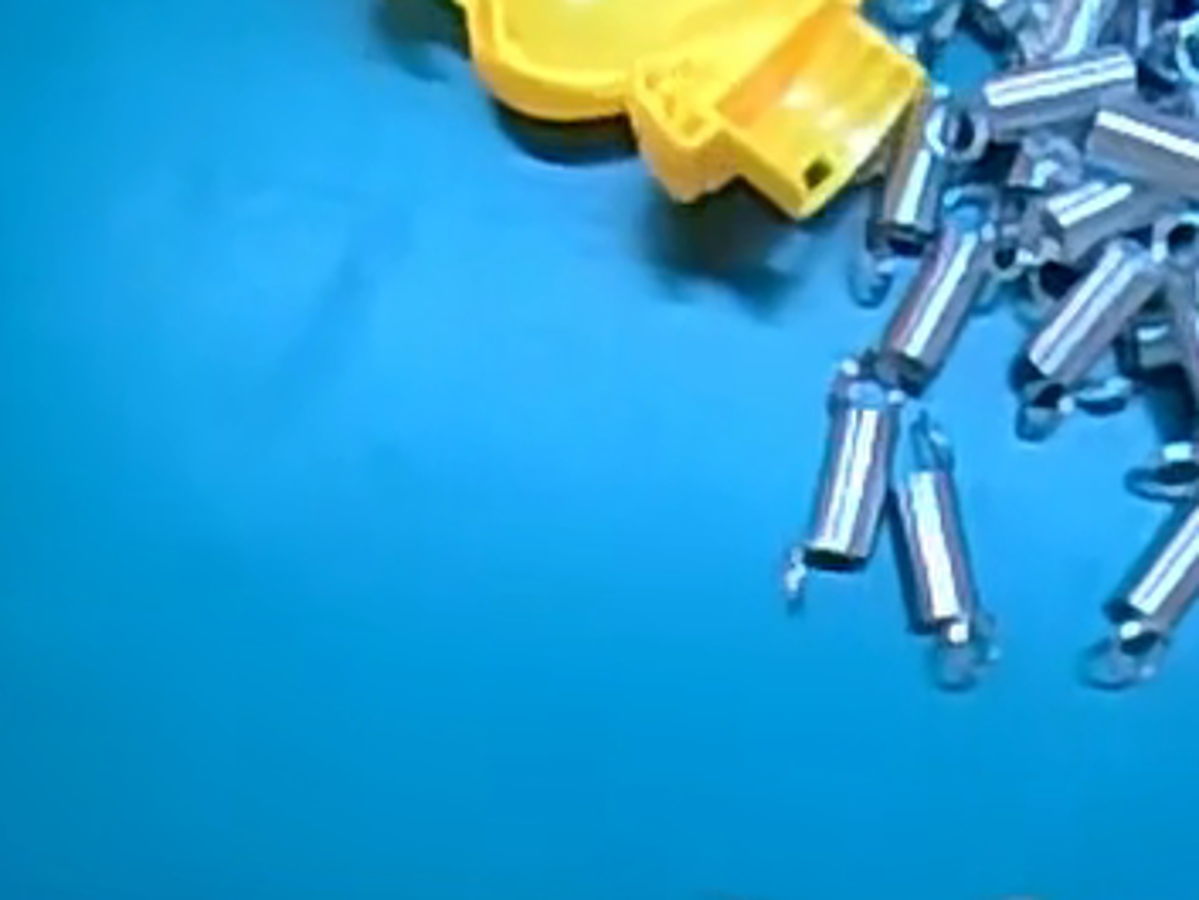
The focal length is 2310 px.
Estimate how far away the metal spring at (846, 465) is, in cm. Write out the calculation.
Edges: (849, 366), (797, 588)
True span ≈ 2.4 cm
Span in the image = √((849 − 797)² + (588 − 366)²) = 228 px
Depth = focal length × true span / span in the image = 2310 × 2.4 / 228 = 24.3 cm
